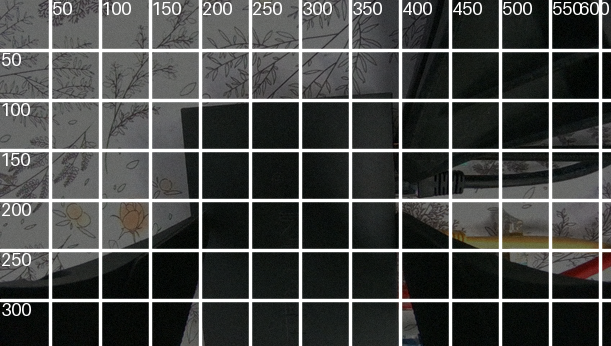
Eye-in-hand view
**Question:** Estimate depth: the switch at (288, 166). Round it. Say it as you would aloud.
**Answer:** Fourteen centimetres

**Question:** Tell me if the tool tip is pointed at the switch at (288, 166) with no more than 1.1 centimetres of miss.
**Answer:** No

